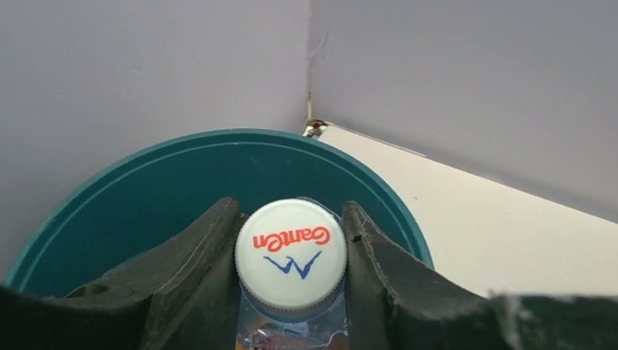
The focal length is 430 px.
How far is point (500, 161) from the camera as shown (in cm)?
64.6

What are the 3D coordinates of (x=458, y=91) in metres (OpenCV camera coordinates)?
(0.209, -0.117, 0.603)

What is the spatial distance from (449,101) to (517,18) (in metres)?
0.150

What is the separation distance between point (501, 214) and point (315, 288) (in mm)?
581

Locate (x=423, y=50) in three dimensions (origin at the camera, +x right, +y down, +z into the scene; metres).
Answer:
(0.156, -0.170, 0.587)

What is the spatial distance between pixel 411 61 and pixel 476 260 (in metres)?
0.283

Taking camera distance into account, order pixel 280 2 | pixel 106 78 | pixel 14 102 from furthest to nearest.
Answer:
pixel 280 2 → pixel 106 78 → pixel 14 102

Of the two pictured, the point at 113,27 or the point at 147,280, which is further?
the point at 113,27

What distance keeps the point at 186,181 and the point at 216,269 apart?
24.7 cm

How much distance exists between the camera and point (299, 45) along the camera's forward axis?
65.2 cm

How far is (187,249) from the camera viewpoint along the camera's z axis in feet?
0.322

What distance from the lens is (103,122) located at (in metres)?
0.362

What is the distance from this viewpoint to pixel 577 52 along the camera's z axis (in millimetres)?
494

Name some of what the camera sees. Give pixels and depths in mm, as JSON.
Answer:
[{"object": "white cap", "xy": [290, 255], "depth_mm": 114}]

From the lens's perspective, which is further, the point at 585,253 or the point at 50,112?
the point at 585,253

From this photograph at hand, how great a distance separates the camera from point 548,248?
58.2 cm

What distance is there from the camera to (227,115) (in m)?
0.535

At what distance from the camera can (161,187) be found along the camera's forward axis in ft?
1.068
